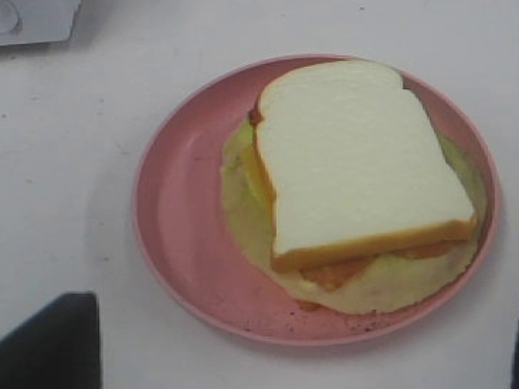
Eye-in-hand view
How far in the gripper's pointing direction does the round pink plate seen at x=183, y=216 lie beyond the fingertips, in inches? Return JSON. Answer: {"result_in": 11.2}
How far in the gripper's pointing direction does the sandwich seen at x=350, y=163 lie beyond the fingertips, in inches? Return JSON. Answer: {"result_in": 10.2}
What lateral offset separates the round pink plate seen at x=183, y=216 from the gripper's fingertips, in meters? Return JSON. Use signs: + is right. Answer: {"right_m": -0.069}
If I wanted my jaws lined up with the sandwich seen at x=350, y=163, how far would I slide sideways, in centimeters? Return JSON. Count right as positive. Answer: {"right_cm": 2.9}
